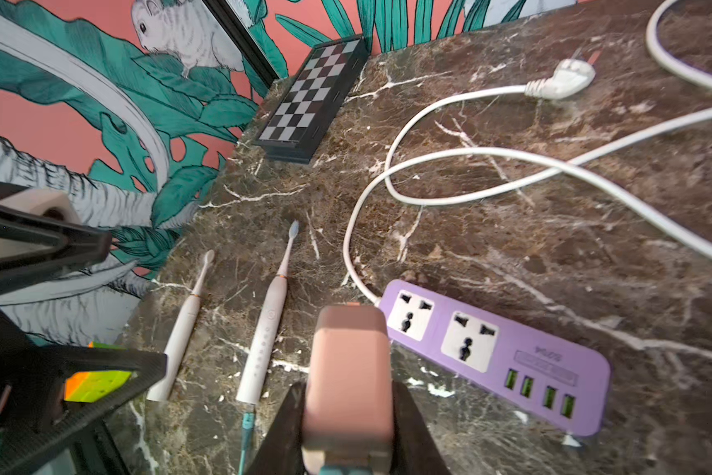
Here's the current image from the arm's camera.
Q: Which half of the photo could be discarded by mistake without losing the purple power strip, left or right? Return JSON.
A: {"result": "left"}
Q: Where should a robot be, right or left of the purple power strip, to push it away from the side edge of the picture it's nearest? Return JSON.
A: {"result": "right"}
